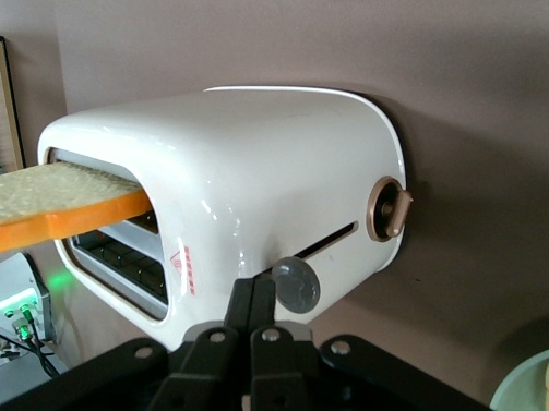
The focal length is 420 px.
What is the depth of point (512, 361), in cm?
26.5
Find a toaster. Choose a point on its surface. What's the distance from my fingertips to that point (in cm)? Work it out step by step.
Where the fingertips would meet: at (258, 294), depth ~ 15.5 cm
Toaster: at (276, 181), depth ~ 19.6 cm
Ahead = object depth - fingertip depth = 19.6 - 15.5 = 4.1 cm
Right of the fingertips ~ 0.6 cm
Down from the fingertips ~ -3.9 cm
Straight-line distance = sqrt(ahead**2 + right**2 + down**2) = sqrt(4.1**2 + 0.6**2 + (-3.9)**2) = 5.7 cm
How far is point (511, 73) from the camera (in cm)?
23.2
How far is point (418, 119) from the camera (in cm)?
27.5
